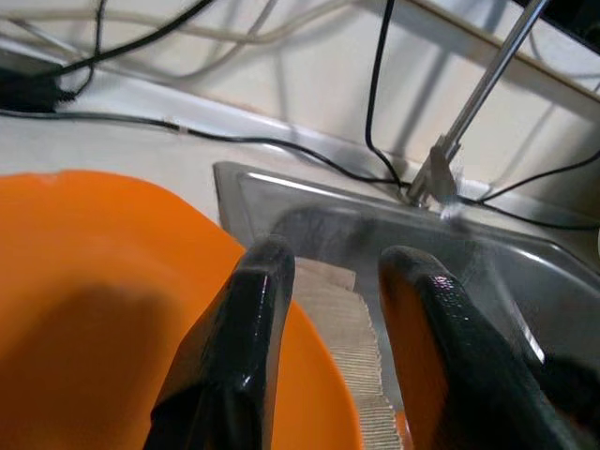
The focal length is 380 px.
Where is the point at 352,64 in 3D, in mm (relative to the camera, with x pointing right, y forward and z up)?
(56, 436, 187)

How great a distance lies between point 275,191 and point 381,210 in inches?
5.32

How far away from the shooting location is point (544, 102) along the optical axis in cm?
53.4

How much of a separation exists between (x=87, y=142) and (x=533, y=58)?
50.2cm

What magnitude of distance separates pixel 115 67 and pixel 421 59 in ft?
1.106

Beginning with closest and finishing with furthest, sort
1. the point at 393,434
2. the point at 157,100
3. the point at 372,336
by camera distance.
the point at 393,434 < the point at 372,336 < the point at 157,100

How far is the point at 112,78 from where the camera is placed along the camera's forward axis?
373 millimetres

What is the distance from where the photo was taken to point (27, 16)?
32.2 centimetres

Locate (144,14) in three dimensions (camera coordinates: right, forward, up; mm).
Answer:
(-144, 344, 193)

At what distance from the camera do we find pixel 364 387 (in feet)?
0.637

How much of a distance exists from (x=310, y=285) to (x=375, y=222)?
0.207m

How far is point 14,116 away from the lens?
0.308 metres

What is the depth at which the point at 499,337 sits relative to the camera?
0.064 m

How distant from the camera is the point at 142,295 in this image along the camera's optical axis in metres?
0.193

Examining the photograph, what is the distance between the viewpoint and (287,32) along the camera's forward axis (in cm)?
39.8

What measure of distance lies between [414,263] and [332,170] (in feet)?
1.321

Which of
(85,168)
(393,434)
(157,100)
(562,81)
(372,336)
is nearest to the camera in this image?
(393,434)

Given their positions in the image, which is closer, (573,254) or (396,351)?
(396,351)

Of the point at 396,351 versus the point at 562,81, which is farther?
the point at 562,81

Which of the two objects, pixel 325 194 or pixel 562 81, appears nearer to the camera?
pixel 325 194

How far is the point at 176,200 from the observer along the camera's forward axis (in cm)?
24.4

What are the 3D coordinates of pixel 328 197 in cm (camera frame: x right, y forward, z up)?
(2.6, 41.1, 3.2)

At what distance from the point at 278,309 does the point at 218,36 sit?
35.1cm
